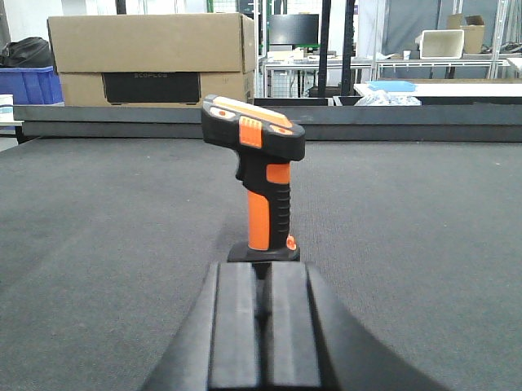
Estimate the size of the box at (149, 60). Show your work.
Actual span: about 50.0 cm
Edge pixels: (55, 62), (255, 59)
Span in pixels = sqrt((255 - 55)^2 + (62 - 59)^2) = 200 px
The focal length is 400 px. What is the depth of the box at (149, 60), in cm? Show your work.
Depth = focal length * actual span / span in pixels = 400 * 50.0 / 200 = 100.0 cm
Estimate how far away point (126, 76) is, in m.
1.019
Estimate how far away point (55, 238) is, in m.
0.518
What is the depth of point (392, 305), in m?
0.375
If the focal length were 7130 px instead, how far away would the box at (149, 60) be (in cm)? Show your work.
Depth = focal length * actual span / span in pixels = 7130 * 50.0 / 200 = 1782.5 cm
